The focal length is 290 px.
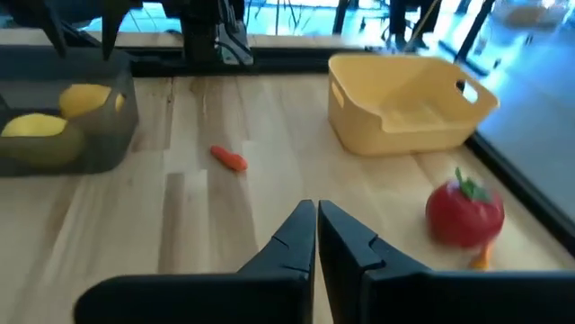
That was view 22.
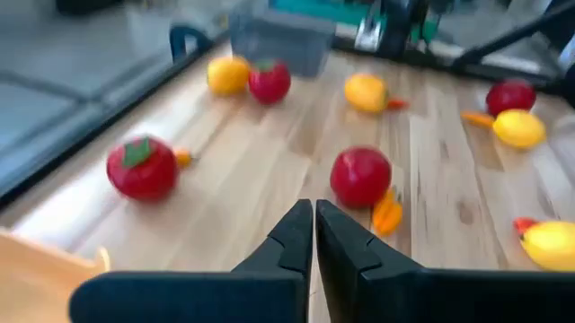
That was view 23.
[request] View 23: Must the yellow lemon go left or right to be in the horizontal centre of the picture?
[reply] Left.
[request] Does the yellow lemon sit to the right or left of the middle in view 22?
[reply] Left.
